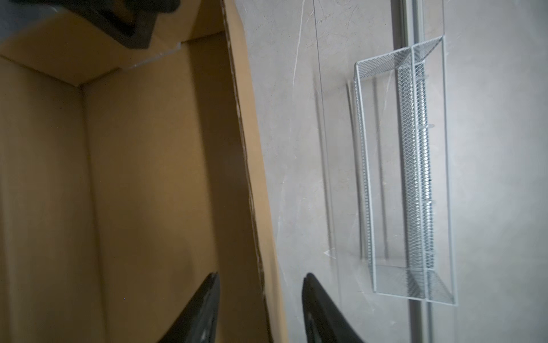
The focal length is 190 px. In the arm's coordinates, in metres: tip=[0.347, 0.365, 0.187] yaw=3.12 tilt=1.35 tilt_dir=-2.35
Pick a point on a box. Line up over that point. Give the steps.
Box: pixel (134, 200)
Spot straight below the gripper: (42, 268)
Gap right in the image ≈ 0.021 m
Gap up in the image ≈ 0.048 m
Image right, in the arm's axes = (cos(yaw), sin(yaw)) = (cos(3.12), sin(3.12)) = (-1.000, 0.022)
Image up, in the arm's axes = (-sin(yaw), cos(yaw)) = (-0.022, -1.000)
Move = gap right · image right + gap up · image up = 0.021 · (-1.000, 0.022) + 0.048 · (-0.022, -1.000) = (-0.022, -0.048) m
Target = tip + move = (0.347, 0.365) + (-0.022, -0.048) = (0.325, 0.317) m
Distance to move = √((-0.022)² + (-0.048)²) = 0.053 m
Already lined up (within 0.02 m)? 0.053 ≥ 0.02, so no
